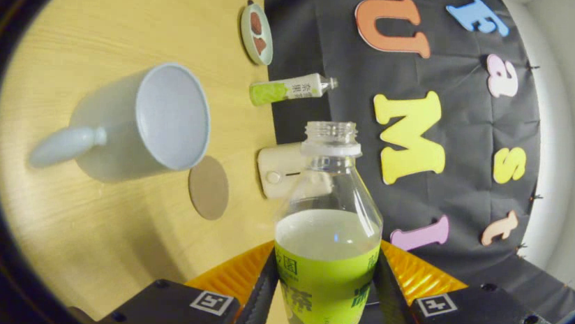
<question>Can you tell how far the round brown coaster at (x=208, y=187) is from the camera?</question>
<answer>31.2 cm</answer>
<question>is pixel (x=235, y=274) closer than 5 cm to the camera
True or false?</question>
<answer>false</answer>
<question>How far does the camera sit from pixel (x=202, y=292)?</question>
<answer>7.6 cm</answer>
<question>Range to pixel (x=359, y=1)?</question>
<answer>59.6 cm</answer>
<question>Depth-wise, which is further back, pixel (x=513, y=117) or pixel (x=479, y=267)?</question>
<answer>pixel (x=479, y=267)</answer>
